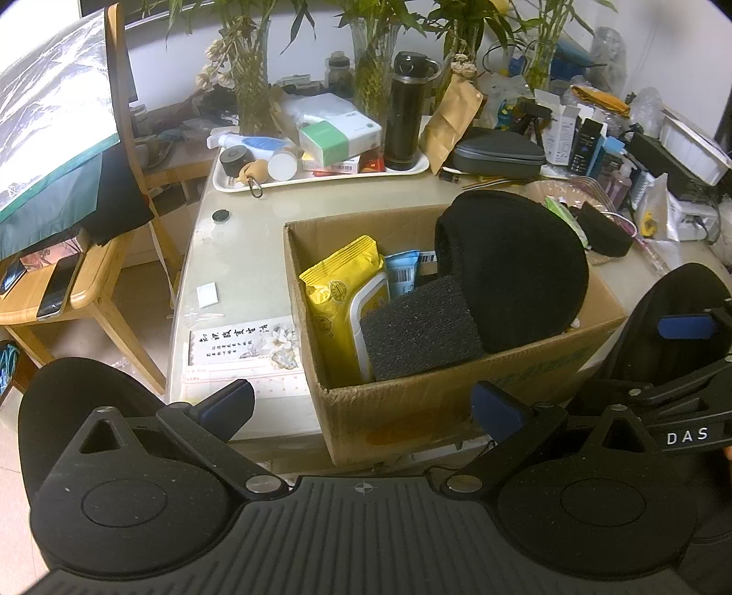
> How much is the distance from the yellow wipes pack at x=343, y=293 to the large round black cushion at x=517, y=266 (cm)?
approx. 13.1 centimeters
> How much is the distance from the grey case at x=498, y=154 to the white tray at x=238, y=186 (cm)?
approx. 50.8 centimeters
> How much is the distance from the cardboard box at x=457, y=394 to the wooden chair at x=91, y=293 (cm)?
approx. 60.3 centimeters
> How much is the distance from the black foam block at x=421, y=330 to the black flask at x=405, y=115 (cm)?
approx. 52.6 centimeters
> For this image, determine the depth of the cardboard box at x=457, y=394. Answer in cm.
approx. 21.8 centimeters
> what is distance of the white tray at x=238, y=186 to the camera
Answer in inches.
approx. 23.1 inches
